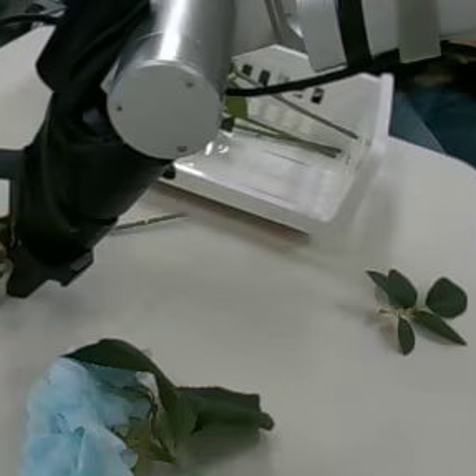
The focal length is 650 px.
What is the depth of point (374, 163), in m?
0.656
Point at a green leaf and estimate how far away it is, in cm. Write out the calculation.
Location: (443, 296)
Opposite edges: (432, 290), (464, 311)
Size in pixels = √((464 − 432)² + (311 − 290)²) = 38 px
Actual size ≈ 3.8 cm
Distance from the camera = focal length × actual size / size in pixels = 650 × 3.8 / 38 = 65.0 cm
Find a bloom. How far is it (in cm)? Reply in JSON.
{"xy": [75, 455], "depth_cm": 38.6}
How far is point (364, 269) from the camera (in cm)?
70.3
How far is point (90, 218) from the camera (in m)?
0.465
